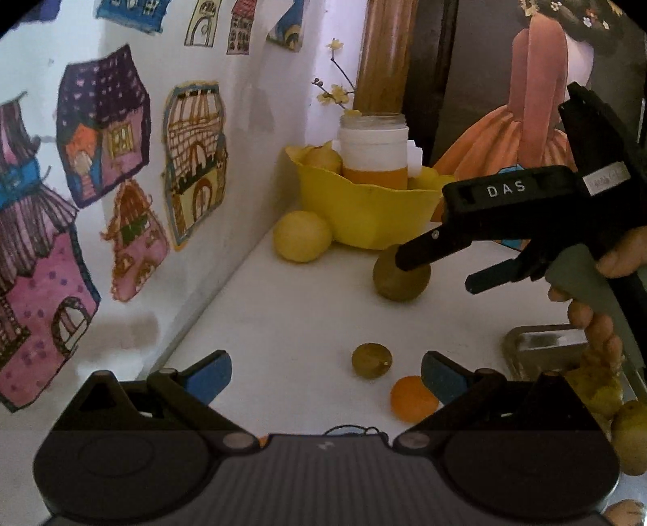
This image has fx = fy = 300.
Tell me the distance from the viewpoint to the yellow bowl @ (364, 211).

The yellow bowl @ (364, 211) sits about 30.3 centimeters away.

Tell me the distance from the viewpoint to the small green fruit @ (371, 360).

The small green fruit @ (371, 360) sits about 20.3 centimeters away.

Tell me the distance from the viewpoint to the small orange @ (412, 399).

The small orange @ (412, 399) sits about 17.5 centimeters away.

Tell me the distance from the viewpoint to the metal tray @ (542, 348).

The metal tray @ (542, 348) sits about 25.2 centimeters away.

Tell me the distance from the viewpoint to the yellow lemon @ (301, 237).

The yellow lemon @ (301, 237) sits about 30.3 centimeters away.

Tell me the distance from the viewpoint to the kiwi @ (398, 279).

The kiwi @ (398, 279) sits about 27.4 centimeters away.

